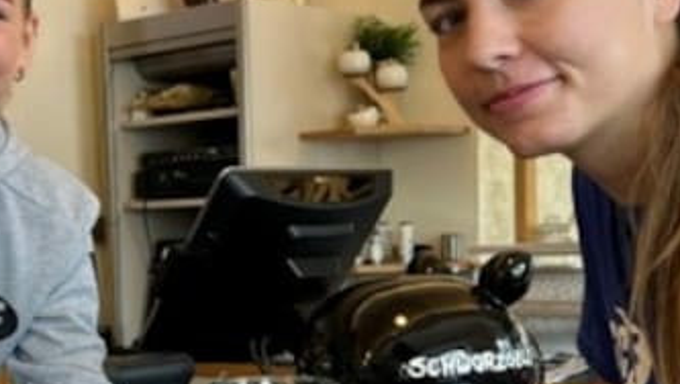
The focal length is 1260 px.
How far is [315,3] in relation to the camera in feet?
14.8

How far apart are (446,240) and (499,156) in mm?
350

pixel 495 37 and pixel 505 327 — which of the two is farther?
pixel 505 327

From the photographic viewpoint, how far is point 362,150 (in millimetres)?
4352

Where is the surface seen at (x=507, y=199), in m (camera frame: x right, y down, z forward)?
(0.55, 0.03, 4.22)

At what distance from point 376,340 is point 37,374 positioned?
0.40 m

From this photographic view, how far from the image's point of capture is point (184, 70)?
4.37m

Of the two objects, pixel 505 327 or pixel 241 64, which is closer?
pixel 505 327

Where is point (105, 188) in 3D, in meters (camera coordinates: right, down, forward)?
(-0.83, -0.01, 4.40)

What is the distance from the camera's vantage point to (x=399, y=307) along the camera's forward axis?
1297 mm

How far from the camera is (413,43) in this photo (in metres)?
4.18

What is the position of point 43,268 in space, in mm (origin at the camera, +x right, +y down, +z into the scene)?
(-336, 87, 1401)

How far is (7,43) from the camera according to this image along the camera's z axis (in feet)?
4.34

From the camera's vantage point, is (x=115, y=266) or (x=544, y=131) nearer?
(x=544, y=131)

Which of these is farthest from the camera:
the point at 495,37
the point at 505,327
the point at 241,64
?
the point at 241,64

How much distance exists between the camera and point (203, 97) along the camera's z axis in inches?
163

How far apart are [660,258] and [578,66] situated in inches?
6.0

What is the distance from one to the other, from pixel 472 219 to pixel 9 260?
2.87 m

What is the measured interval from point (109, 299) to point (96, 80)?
779 millimetres

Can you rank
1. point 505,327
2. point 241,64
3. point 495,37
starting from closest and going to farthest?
point 495,37 < point 505,327 < point 241,64

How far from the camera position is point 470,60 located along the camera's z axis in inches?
36.5

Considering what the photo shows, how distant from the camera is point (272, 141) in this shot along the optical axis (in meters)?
4.01

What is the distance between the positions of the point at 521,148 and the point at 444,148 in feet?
10.6
